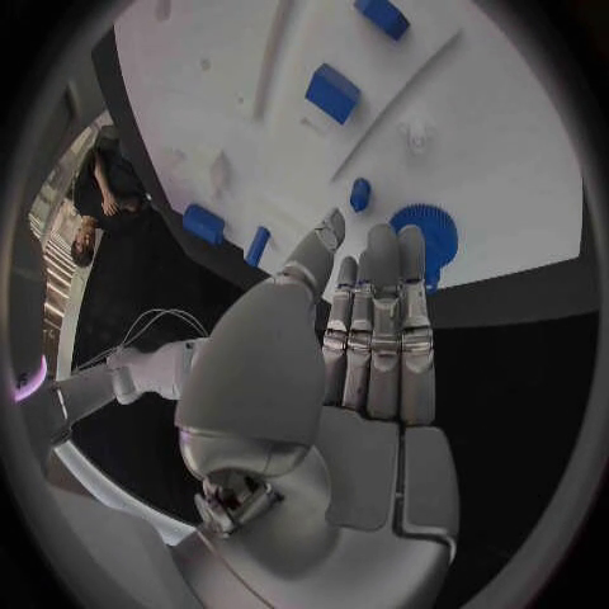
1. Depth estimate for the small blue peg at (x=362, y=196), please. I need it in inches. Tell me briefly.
Measured from the camera, the small blue peg at (x=362, y=196) is 4.1 inches away.
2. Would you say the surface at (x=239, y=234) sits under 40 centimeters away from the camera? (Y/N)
Y
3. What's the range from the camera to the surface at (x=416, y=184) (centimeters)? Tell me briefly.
From the lens, the surface at (x=416, y=184) is about 9.2 centimeters away.
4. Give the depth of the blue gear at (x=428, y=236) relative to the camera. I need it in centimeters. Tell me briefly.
The blue gear at (x=428, y=236) lies at roughly 10.4 centimeters from the camera.
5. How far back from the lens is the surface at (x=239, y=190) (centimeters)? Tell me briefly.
The surface at (x=239, y=190) appears at a camera distance of 16.6 centimeters.
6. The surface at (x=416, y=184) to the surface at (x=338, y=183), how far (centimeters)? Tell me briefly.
The distance from the surface at (x=416, y=184) to the surface at (x=338, y=183) is 5.9 centimeters.
